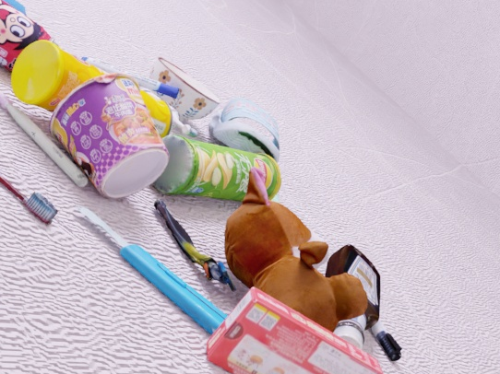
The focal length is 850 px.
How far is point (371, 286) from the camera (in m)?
0.991
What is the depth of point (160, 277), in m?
0.805
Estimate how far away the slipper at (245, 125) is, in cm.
127.7
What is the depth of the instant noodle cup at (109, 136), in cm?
90.5
